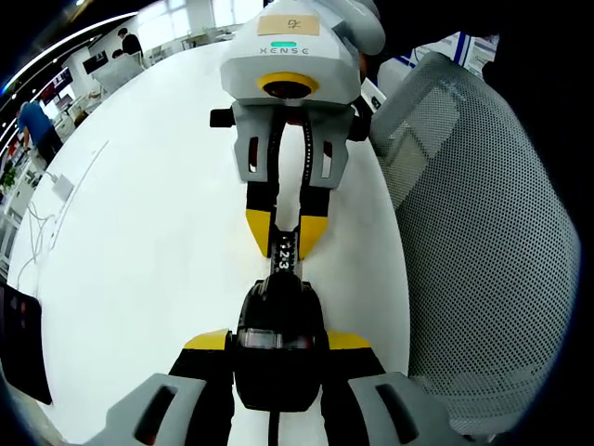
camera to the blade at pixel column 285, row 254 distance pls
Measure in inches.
The blade at pixel column 285, row 254 sits about 7.0 in away.

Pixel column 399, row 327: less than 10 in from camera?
yes

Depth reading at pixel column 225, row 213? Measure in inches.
8.0 in or so.

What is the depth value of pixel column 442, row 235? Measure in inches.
That's 6.6 in.

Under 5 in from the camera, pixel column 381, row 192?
no

